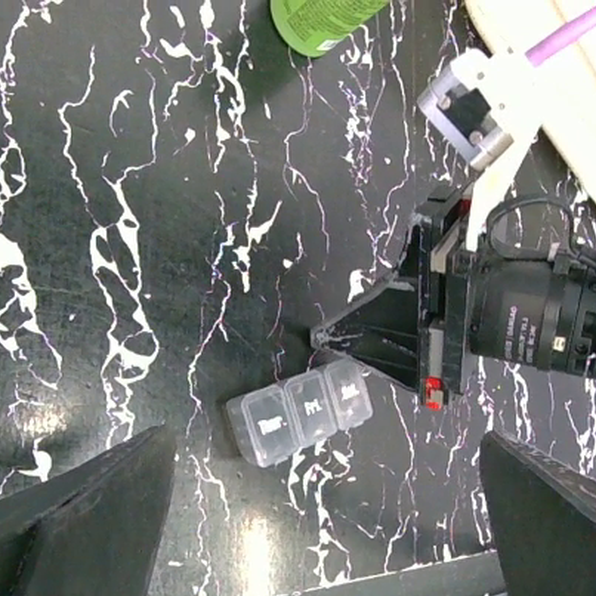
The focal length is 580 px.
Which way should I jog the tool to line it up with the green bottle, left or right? left
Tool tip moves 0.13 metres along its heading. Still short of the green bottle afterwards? yep
